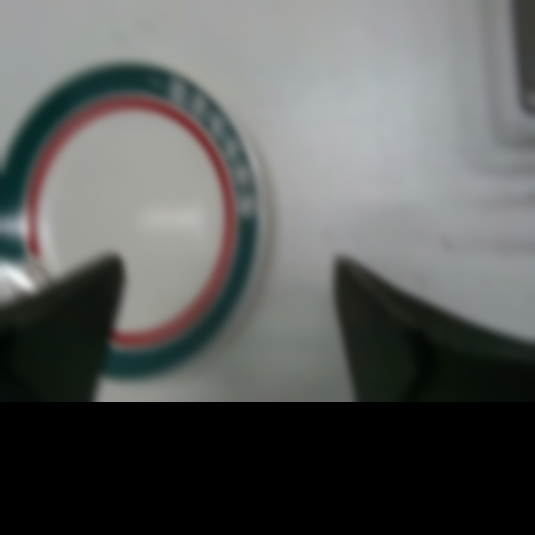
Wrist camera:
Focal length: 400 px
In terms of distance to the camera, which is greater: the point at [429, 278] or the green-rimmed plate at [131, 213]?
green-rimmed plate at [131, 213]
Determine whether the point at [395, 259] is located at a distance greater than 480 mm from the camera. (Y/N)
N
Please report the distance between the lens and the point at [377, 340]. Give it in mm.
102
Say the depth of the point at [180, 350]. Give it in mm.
205
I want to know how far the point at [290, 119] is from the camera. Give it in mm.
214
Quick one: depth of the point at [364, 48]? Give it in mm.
207
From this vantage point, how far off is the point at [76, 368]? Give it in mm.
104
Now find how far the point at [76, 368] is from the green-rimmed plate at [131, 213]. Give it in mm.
139
